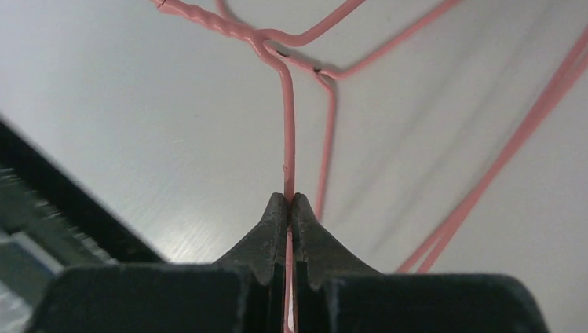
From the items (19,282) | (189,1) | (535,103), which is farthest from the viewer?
(19,282)

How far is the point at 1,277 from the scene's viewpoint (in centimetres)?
34.4

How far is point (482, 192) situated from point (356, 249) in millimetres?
98

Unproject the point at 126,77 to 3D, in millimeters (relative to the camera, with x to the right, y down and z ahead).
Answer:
(-128, -68, 257)

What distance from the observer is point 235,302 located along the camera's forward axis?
32mm

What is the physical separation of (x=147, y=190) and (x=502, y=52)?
0.277m

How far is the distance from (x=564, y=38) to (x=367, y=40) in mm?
113

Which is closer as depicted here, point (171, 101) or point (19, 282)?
point (171, 101)

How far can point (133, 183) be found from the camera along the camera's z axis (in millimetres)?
283

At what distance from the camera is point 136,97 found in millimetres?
260

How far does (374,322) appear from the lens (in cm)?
3.1

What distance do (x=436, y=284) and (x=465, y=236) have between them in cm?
23.7

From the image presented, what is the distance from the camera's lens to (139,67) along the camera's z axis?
0.252m

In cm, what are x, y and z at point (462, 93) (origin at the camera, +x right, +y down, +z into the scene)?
(10.7, -4.7, 21.4)

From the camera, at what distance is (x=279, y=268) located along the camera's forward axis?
0.072 m

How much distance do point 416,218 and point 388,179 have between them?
1.40 inches

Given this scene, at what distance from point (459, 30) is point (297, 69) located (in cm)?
10.3

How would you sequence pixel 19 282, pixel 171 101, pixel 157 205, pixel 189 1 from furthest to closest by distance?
pixel 19 282 → pixel 157 205 → pixel 171 101 → pixel 189 1

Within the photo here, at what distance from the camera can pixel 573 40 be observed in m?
0.194

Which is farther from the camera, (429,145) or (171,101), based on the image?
(171,101)

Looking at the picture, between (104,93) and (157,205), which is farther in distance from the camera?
(157,205)

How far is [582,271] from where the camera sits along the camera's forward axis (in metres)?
0.231

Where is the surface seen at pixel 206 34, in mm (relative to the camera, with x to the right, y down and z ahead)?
(-61, -92, 235)
